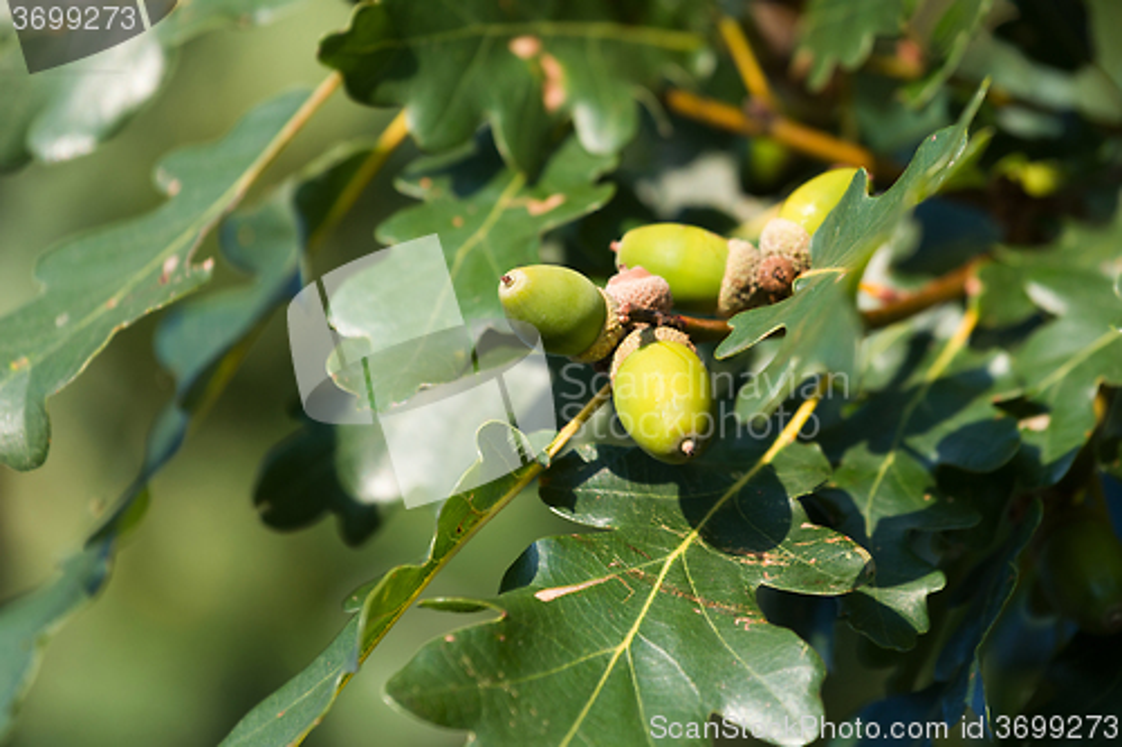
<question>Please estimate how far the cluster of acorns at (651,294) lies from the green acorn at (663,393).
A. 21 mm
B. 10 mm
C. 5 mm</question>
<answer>A.</answer>
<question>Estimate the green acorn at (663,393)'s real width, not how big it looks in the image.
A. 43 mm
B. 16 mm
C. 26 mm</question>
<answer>B.</answer>
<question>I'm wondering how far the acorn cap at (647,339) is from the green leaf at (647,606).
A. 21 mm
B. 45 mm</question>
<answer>B.</answer>
